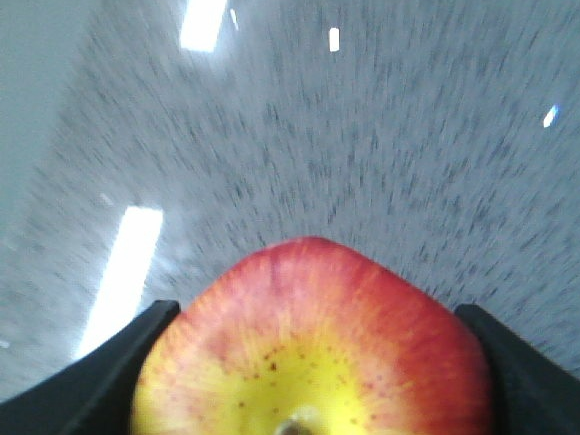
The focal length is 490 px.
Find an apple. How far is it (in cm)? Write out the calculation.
Pixel: (312, 361)
Endpoints: (150, 354), (482, 354)
Size in the image = 482 - 150 = 332 px
Real size ≈ 6.1 cm
Distance from the camera = focal length · real size / size in the image = 490 · 6.1 / 332 = 9.0 cm
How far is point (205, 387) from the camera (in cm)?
8.4
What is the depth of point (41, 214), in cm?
23.4
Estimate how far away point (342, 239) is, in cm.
22.2
